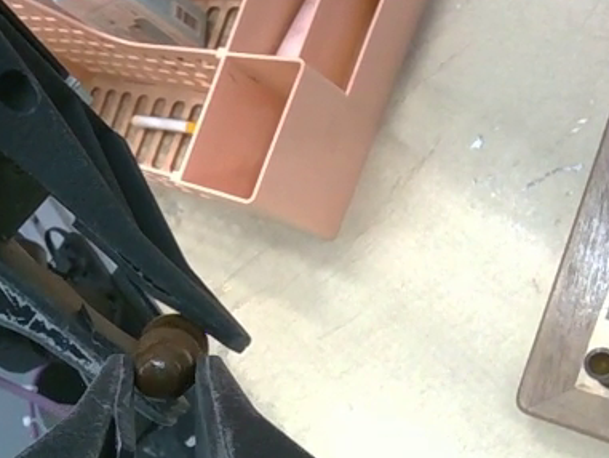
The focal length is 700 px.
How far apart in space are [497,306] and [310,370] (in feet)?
0.39

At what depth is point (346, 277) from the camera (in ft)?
1.47

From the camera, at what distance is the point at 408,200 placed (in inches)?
17.23

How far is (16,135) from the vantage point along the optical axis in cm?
14.1

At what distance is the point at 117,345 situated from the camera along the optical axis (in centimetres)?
16.1

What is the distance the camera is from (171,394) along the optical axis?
0.14 metres

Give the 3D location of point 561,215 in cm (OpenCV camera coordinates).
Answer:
(12.9, -0.6, 38.8)

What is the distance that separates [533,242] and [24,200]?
0.30 meters

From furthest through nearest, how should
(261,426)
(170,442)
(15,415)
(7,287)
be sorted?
1. (15,415)
2. (170,442)
3. (7,287)
4. (261,426)

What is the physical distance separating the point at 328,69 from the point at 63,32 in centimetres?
21.6

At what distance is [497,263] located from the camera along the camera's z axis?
1.308ft

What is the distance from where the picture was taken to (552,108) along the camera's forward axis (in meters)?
0.41

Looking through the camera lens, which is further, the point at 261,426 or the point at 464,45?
the point at 464,45

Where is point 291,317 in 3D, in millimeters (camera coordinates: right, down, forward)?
(-9, 59, 461)

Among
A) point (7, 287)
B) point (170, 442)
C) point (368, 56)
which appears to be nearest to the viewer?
point (7, 287)

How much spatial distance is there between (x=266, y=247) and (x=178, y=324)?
0.33 meters

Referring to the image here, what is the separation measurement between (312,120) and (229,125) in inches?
2.42

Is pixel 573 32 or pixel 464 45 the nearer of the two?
pixel 573 32

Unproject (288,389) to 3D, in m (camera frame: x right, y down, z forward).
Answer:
(-0.011, 0.104, 0.447)

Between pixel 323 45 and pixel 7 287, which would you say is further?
pixel 323 45

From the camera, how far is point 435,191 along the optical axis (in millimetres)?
430

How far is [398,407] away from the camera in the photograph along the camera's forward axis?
1.329ft

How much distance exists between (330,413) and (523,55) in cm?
23.2
